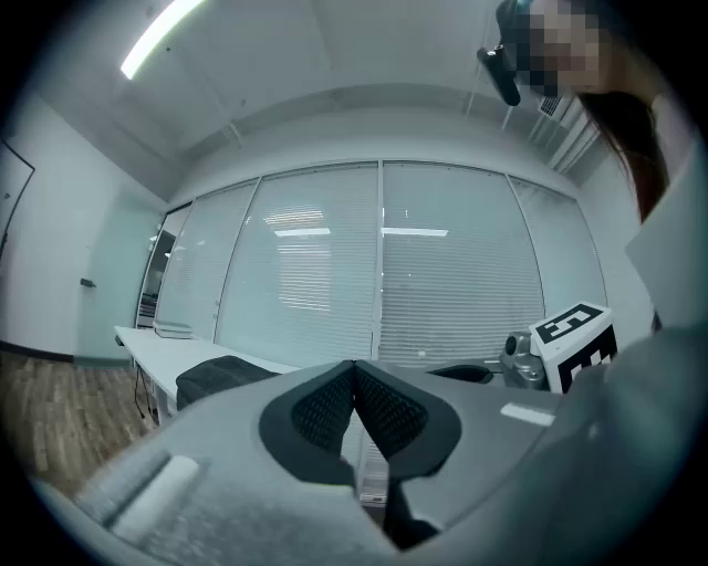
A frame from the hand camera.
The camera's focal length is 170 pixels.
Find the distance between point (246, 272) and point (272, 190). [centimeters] Roughly 77.0 cm
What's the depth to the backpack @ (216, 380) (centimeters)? Roughly 32.6 cm
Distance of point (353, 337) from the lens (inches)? Roughly 33.9 in
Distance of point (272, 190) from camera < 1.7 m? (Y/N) Y
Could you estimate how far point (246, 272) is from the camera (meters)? Roughly 1.069 m
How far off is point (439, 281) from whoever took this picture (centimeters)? Roughly 87.4 cm
